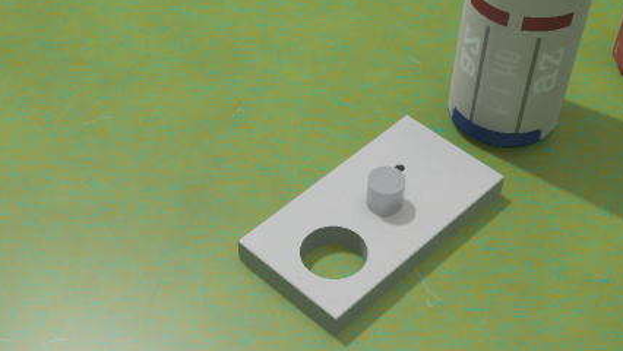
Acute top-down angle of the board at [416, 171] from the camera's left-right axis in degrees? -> 46
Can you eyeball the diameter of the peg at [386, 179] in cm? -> 1.6
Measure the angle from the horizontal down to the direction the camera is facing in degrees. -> 46
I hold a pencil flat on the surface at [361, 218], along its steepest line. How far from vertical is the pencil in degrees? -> 90
